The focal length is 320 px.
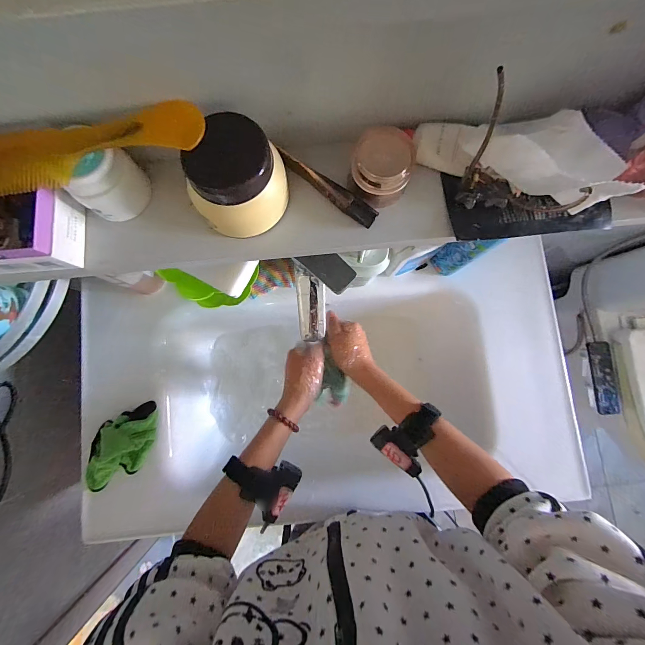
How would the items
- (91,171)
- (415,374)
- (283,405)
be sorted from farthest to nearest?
1. (415,374)
2. (283,405)
3. (91,171)

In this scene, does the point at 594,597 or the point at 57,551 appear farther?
the point at 57,551

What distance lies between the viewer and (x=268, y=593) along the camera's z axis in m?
0.279

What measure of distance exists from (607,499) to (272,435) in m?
1.475

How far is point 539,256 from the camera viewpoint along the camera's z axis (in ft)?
1.805

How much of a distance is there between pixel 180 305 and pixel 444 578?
514 millimetres

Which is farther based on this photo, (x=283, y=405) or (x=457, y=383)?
(x=457, y=383)

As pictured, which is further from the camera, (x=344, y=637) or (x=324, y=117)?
(x=324, y=117)

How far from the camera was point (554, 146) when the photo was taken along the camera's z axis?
263 mm

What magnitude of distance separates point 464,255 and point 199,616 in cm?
48.3

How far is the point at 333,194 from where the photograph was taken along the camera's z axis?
0.275 meters

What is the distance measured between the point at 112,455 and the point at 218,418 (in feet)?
0.584

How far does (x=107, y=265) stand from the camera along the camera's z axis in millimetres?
290

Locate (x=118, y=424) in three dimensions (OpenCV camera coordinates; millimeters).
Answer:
(-314, 156, 489)

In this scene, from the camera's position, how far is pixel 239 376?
24.97 inches

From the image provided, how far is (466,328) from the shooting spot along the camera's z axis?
566 mm

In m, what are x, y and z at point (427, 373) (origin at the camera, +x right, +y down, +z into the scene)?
(0.195, 0.093, 0.619)

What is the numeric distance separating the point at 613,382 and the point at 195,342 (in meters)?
1.098

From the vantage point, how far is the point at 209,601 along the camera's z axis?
287 mm

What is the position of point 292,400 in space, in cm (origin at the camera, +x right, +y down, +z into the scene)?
(-4.2, 10.2, 43.6)

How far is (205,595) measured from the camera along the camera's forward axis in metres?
0.290

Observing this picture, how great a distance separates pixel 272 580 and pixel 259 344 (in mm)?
407

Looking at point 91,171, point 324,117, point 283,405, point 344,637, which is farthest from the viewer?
point 283,405
